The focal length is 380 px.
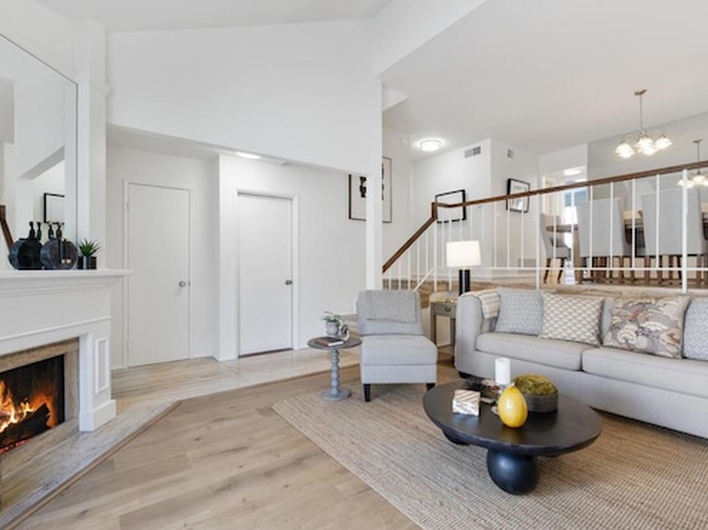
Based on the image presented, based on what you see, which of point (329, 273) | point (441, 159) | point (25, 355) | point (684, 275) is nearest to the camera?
point (25, 355)

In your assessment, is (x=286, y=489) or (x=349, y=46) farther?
(x=349, y=46)

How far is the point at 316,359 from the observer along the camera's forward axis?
452 centimetres

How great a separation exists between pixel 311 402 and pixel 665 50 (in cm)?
476

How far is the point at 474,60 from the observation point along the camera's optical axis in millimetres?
3966

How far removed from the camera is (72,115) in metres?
2.70

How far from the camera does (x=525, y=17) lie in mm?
3304

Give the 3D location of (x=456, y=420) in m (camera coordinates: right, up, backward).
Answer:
(0.53, -0.80, -1.90)

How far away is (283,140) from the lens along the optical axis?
149 inches

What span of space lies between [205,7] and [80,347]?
2764mm

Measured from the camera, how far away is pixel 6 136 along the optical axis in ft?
7.19

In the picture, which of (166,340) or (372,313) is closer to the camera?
(372,313)

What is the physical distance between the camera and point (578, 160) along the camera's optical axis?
6619 millimetres

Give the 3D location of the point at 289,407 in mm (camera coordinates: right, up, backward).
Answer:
(-517, -1152, -2989)

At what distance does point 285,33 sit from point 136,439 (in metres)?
3.80

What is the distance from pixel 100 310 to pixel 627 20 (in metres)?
4.89

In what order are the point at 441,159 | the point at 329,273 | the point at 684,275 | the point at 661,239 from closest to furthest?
the point at 684,275
the point at 661,239
the point at 329,273
the point at 441,159

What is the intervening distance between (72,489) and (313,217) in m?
3.89

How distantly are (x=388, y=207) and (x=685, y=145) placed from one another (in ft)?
14.4

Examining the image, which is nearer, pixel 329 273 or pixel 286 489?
pixel 286 489

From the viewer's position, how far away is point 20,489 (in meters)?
1.88

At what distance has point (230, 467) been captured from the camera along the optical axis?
6.93 ft

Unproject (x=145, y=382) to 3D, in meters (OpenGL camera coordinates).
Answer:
(-2.02, -1.14, -3.60)
